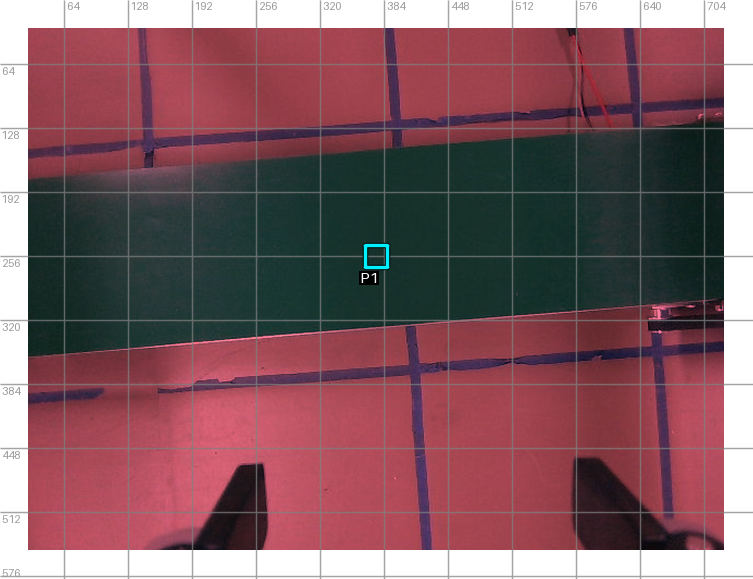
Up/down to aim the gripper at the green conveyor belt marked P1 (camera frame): up
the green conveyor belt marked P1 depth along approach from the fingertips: 10.4 inches
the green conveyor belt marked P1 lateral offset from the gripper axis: 0.6 inches left
